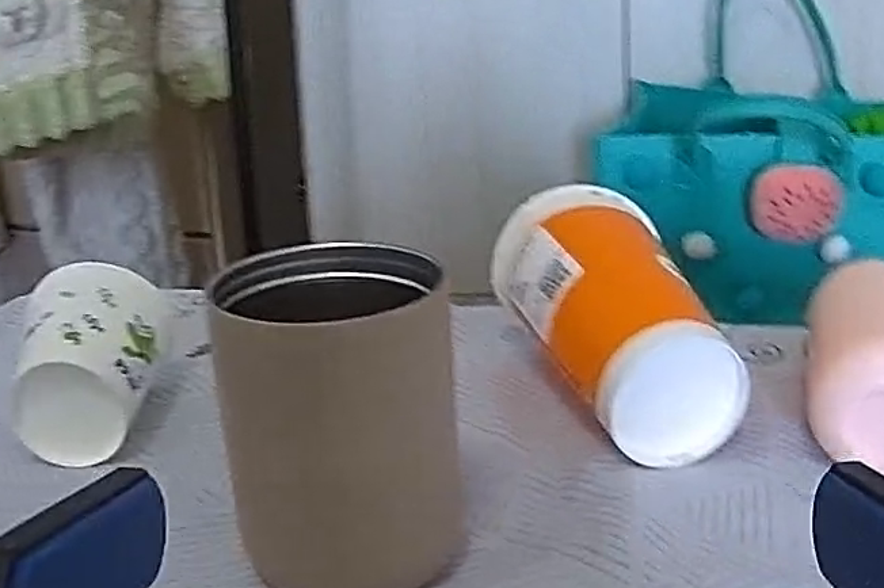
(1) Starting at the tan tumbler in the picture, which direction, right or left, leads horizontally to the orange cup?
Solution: Right
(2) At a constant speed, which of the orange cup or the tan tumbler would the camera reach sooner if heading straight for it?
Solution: The tan tumbler
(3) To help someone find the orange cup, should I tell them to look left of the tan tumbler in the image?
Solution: No
